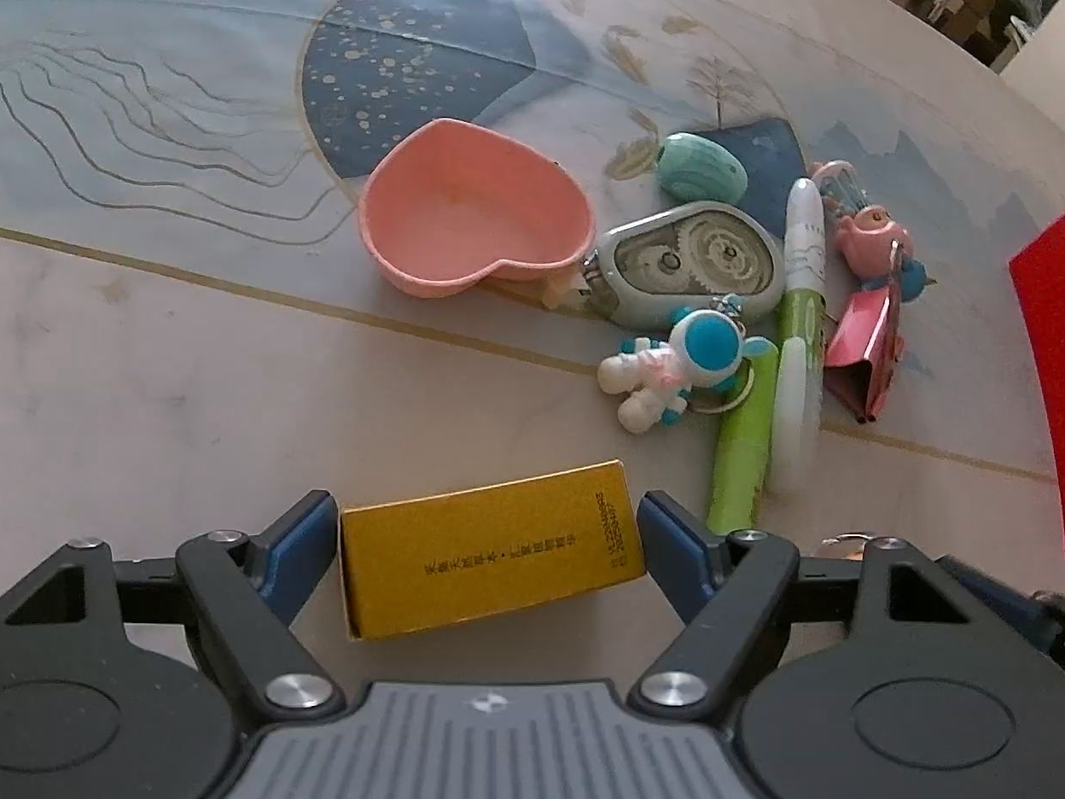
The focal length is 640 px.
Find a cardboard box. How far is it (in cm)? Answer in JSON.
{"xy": [515, 545], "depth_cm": 13.1}
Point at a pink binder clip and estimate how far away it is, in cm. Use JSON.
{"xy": [861, 356], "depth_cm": 20.4}
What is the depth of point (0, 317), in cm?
16.7
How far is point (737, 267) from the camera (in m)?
0.220
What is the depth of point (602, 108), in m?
0.265
